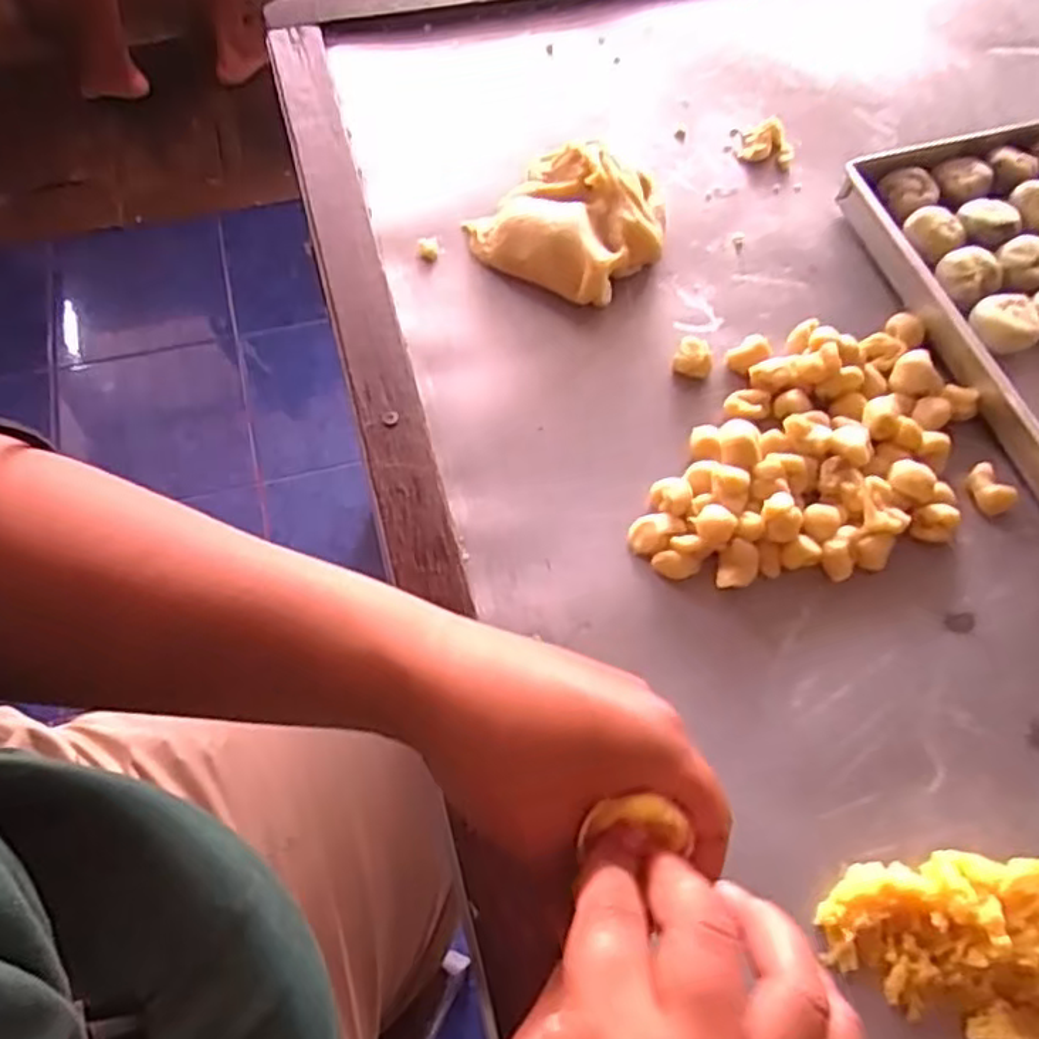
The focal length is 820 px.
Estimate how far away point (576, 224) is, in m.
0.512
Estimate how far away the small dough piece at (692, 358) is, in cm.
49.8
